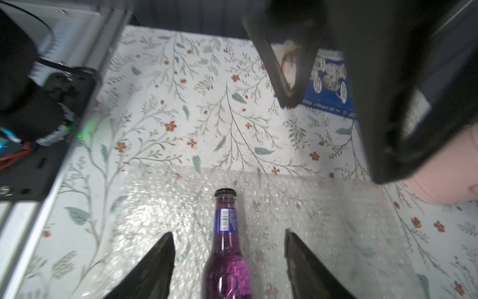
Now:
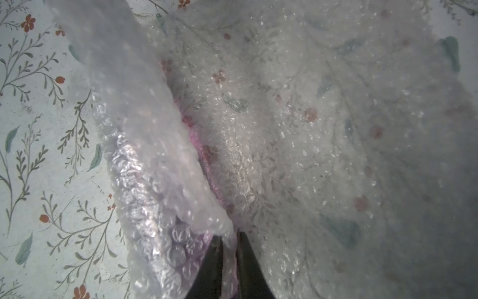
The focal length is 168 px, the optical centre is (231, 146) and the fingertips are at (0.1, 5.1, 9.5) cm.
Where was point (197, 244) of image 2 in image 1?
out of view
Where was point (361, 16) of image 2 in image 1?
[375, 234]
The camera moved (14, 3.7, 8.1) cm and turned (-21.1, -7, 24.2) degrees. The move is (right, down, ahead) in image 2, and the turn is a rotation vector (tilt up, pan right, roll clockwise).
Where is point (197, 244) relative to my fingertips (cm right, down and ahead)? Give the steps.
Match in image 1: out of view, so can't triangulate
Depth by eye ≈ 10.6 cm
Right of the camera ≈ -2.1 cm
Down from the camera ≈ 5.8 cm
From the fingertips = (right, down, depth) - fingertips = (-2.1, 5.8, 10.6) - (0.1, 5.1, 9.5) = (-2.2, 0.7, 1.1) cm
Between the fingers? maybe
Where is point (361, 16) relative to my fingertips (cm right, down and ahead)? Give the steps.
Match in image 1: (375, 234)
Lens distortion: small, but non-square pixels can throw off triangulation
Depth by eye ≈ 14.8 cm
Right of the camera ≈ 11.5 cm
Down from the camera ≈ -10.7 cm
From the fingertips = (right, down, depth) - fingertips = (11.5, -10.7, 14.8) - (0.1, 5.1, 9.5) = (11.4, -15.8, 5.3) cm
Between the fingers? no
